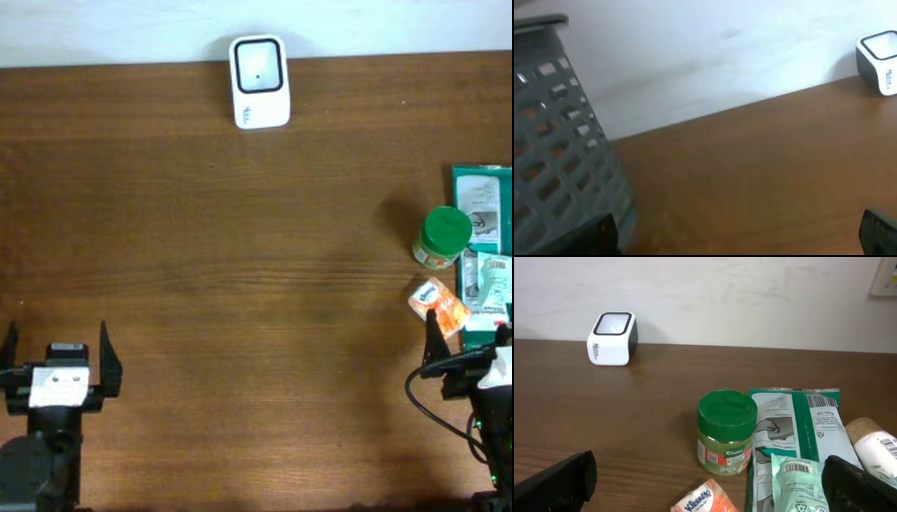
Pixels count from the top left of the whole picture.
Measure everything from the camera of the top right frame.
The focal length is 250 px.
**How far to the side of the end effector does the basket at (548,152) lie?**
18.6 centimetres left, roughly.

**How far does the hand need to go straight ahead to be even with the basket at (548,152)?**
13.7 centimetres from the fingertips.

